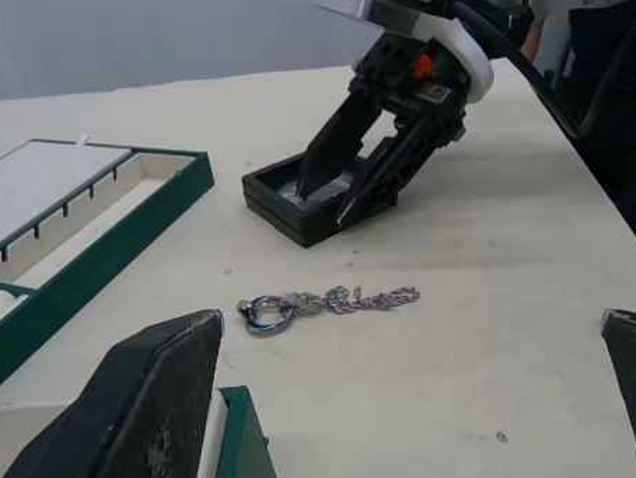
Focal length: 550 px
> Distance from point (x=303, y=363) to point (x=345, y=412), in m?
0.033
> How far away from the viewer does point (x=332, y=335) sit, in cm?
24.5
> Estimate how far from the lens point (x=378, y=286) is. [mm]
269
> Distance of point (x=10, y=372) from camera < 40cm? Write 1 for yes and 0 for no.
1
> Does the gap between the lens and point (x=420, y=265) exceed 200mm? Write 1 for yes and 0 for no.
1
